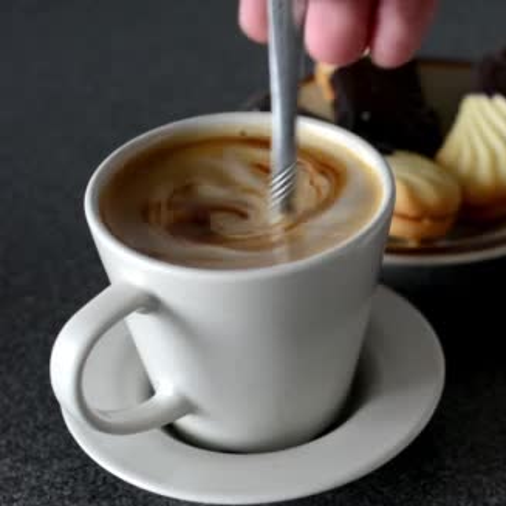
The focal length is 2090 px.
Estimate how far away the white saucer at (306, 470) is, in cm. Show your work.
Endpoints: (62, 420), (445, 367)
Actual size ≈ 11.6 cm
Size in pixels = sqrt((445 - 62)^2 + (420 - 367)^2) = 387 px
Depth = focal length * actual size / size in pixels = 2090 * 11.6 / 387 = 62.6 cm
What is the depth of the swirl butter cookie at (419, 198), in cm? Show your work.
Endpoints: (415, 153), (415, 245)
Actual size ≈ 3.2 cm
Size in pixels = 245 - 153 = 92 px
Depth = focal length * actual size / size in pixels = 2090 * 3.2 / 92 = 72.7 cm
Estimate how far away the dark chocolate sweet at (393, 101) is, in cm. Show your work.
Endpoints: (333, 116), (438, 116)
Actual size ≈ 3.9 cm
Size in pixels = 438 - 333 = 105 px
Depth = focal length * actual size / size in pixels = 2090 * 3.9 / 105 = 77.6 cm
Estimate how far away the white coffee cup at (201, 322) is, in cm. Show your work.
Endpoints: (59, 331), (366, 331)
Actual size ≈ 9.0 cm
Size in pixels = 366 - 59 = 307 px
Depth = focal length * actual size / size in pixels = 2090 * 9.0 / 307 = 61.3 cm
